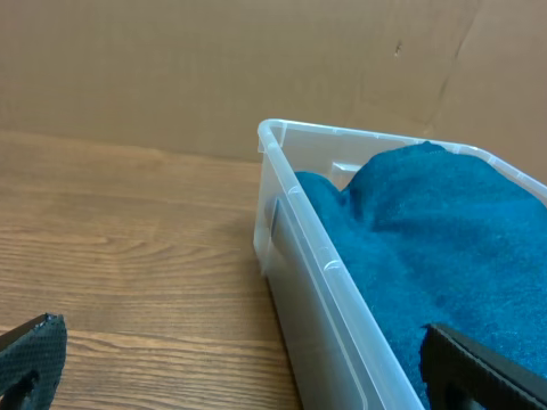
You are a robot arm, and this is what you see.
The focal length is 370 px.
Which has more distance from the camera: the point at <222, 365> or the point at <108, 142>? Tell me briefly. It's the point at <108, 142>.
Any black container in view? no
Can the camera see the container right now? yes
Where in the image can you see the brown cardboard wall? <161, 68>
